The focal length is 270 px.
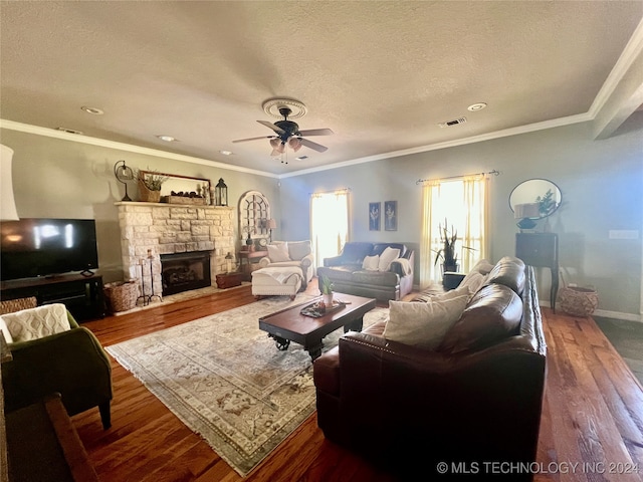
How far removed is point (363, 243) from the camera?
18.4 feet

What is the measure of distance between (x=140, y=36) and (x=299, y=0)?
1.24 m

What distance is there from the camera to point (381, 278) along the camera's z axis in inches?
173

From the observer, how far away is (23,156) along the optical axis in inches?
142

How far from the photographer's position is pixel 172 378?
92.0 inches

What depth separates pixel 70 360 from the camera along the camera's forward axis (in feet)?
5.27

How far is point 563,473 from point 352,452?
113 cm

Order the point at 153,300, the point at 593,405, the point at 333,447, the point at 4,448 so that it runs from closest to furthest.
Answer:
the point at 4,448 < the point at 333,447 < the point at 593,405 < the point at 153,300

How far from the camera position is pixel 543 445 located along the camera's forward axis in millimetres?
1596

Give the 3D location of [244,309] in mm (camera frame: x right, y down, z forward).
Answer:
(-1193, 1068, 4117)

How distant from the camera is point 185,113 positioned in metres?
3.31

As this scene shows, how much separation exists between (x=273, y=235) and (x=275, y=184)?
1.41m

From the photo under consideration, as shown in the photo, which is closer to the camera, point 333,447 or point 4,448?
point 4,448

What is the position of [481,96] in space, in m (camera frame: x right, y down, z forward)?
(1.80, -1.62, 2.99)

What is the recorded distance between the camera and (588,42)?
210cm

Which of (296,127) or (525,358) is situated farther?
(296,127)

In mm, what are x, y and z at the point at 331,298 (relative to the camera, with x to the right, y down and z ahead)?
(104, 628, 2883)

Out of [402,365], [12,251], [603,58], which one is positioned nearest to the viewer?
[402,365]

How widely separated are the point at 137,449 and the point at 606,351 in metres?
4.05

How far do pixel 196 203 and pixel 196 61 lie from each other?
349 centimetres

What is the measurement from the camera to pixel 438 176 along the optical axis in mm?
4859

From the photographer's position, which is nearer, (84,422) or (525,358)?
(525,358)

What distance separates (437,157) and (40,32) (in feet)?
16.7
